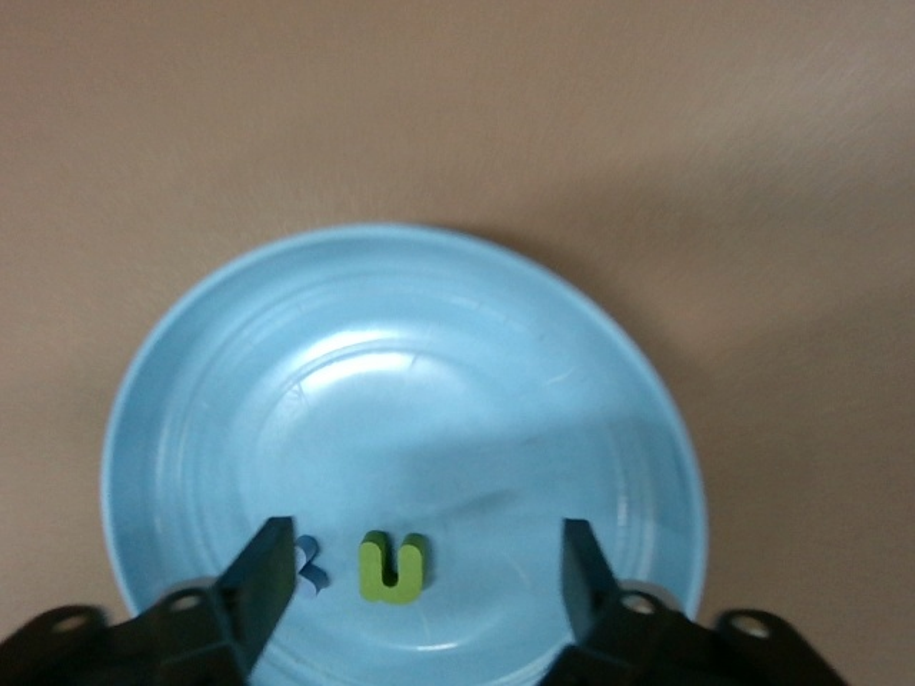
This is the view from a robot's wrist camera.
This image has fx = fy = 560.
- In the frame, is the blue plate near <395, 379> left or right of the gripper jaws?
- left
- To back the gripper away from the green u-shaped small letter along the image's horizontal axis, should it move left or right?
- right
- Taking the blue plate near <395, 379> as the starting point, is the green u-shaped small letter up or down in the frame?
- down
